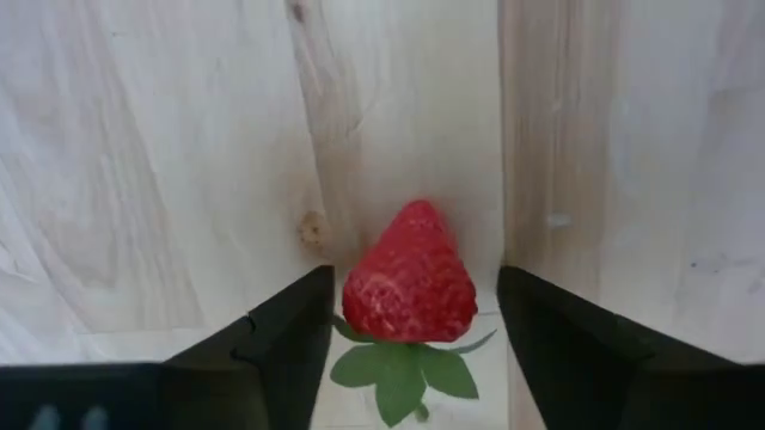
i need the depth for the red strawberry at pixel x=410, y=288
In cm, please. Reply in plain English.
From the viewpoint of this photo, the red strawberry at pixel x=410, y=288 is 8.6 cm away.

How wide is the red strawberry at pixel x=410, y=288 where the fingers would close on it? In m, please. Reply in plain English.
The breadth of the red strawberry at pixel x=410, y=288 is about 0.029 m.

